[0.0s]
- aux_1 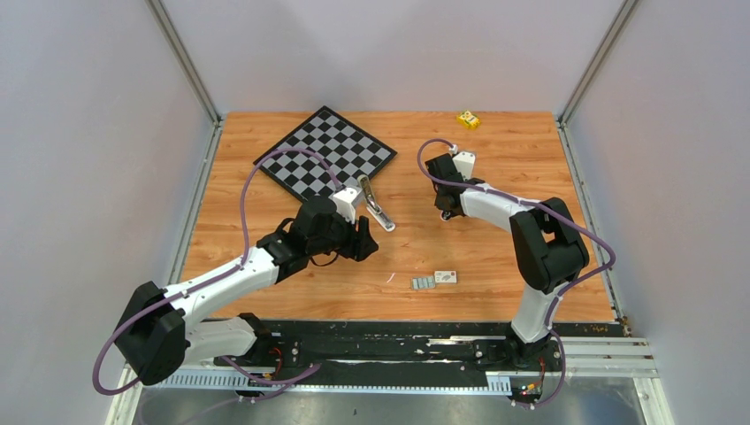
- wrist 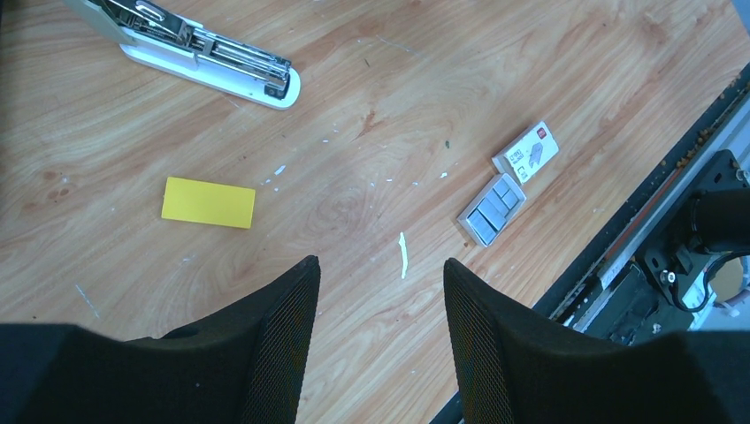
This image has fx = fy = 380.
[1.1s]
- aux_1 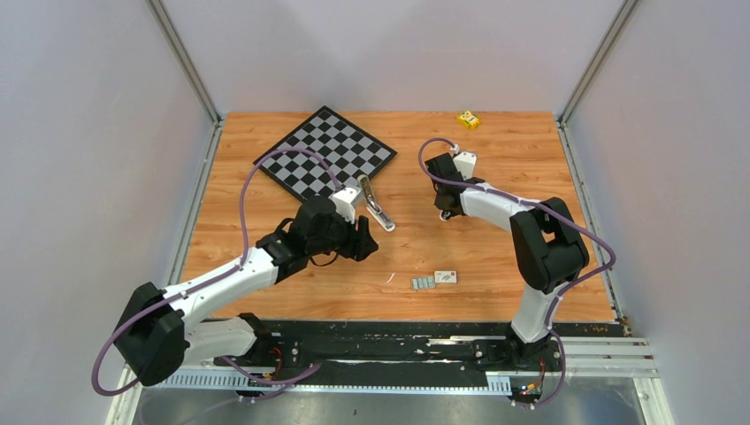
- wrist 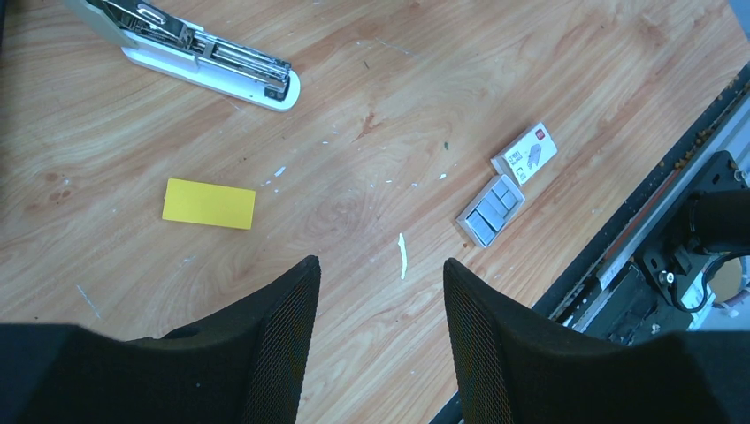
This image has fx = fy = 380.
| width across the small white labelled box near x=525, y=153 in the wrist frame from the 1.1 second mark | 0.03 m |
